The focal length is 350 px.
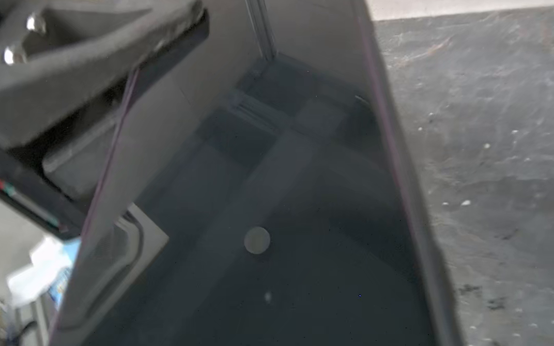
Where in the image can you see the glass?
(249, 237)

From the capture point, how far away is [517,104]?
1.255 feet

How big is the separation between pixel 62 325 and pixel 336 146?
0.068m

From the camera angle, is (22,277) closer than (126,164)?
No

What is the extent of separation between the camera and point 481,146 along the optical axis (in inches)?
14.34

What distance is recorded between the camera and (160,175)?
0.088 meters

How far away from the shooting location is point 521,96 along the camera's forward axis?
38.6 cm

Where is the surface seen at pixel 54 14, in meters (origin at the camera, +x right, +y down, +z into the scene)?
(-0.080, -0.053, 0.121)

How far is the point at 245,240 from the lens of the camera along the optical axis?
0.069 m

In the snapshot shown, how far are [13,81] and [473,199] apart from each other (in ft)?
1.131

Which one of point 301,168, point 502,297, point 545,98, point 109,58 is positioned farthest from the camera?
point 545,98

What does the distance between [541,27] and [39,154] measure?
53.2 cm

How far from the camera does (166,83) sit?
0.108m

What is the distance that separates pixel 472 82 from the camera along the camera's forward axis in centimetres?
43.4

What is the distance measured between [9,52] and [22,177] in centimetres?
3.8

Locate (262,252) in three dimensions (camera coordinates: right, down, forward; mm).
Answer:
(-3, 15, 66)

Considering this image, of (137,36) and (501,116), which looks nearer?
(137,36)

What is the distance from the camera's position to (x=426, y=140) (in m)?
0.401
